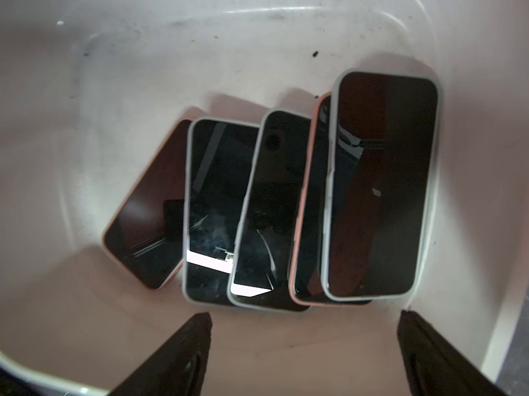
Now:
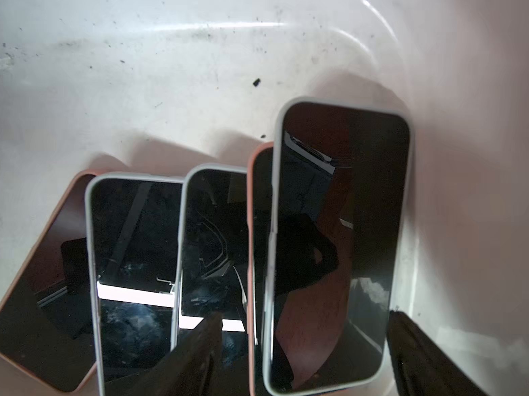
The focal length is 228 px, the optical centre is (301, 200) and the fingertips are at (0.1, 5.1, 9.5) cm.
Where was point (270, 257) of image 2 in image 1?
[328, 189]
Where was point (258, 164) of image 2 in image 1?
[321, 111]
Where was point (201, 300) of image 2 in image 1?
[262, 212]
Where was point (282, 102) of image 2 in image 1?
[334, 70]
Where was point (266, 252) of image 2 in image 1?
[324, 186]
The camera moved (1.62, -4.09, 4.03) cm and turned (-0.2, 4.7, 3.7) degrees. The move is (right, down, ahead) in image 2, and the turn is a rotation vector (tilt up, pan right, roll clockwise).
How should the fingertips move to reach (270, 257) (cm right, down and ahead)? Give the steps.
Match in image 1: (328, 189)
Lens distortion: small
Corrected for the turn = (328, 189) rotated by (0.2, -4.7, -3.7) degrees = (308, 187)
Parallax in y = 187 - 257 = -70 px
Pixels from centre = 187 - 200 = -13 px
Depth = (focal length * move down - pixels from centre * move ahead) / parallax = (228 * (-4.09) - (-13) * 4.03) / (-70) = (-932.52 - (-52.39)) / (-70) = -880.13 / (-70) = 12.6 cm
Right of the camera: about -1.7 cm
Down from the camera: about 2.9 cm
From the fingertips = (right, down, depth) - fingertips = (-1.7, 2.9, 12.6) - (0.1, 5.1, 9.5) = (-1.8, -2.2, 3.1) cm
Would the fingertips close on that exact spot? no
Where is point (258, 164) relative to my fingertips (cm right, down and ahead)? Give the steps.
Match in image 1: (321, 111)
Lens distortion: small, but non-square pixels can throw off triangulation
Depth: about 12.0 cm
Right of the camera = (x - centre x) * depth / focal length = (258 - 301) * 12.0 / 228 = -2.3 cm
Down from the camera = (y - centre y) * depth / focal length = (164 - 200) * 12.0 / 228 = -1.9 cm
From the fingertips = (right, down, depth) - fingertips = (-2.3, -1.9, 12.0) - (0.1, 5.1, 9.5) = (-2.4, -7.0, 2.5) cm
Would the fingertips close on that exact spot? no
